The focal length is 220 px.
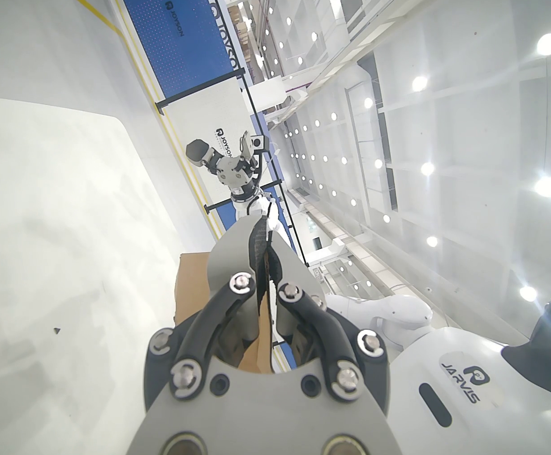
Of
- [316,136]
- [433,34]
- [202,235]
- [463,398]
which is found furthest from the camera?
[316,136]

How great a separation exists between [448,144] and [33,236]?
5.225m

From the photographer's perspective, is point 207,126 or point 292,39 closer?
point 207,126

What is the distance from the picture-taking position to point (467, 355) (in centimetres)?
34.3

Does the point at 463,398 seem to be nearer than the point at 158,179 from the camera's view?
Yes

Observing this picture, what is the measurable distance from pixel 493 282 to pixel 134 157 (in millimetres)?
5649

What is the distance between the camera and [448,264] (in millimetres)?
4609

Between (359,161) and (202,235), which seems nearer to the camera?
(202,235)

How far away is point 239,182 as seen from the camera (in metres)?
0.457

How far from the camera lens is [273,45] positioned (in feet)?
22.867

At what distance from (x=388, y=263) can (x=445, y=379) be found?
21.863 ft

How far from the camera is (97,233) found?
34.5 centimetres

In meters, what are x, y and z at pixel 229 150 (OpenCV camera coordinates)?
(-0.641, -1.066, 2.959)

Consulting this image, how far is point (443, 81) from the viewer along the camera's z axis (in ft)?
11.680

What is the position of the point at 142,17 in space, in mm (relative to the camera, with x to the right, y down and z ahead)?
(-1577, -2504, 2338)

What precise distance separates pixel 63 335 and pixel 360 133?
6.713 meters

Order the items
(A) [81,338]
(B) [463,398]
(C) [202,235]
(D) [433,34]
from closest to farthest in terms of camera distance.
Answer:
(A) [81,338] < (B) [463,398] < (C) [202,235] < (D) [433,34]

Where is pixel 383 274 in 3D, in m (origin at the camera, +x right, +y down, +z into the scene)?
(3.028, 1.310, 6.010)

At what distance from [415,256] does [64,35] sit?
22.315ft

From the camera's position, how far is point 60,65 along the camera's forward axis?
1.153 meters

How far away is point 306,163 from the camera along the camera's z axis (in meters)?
8.354

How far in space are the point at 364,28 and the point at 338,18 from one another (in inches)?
36.50

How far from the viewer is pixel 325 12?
15.305 feet
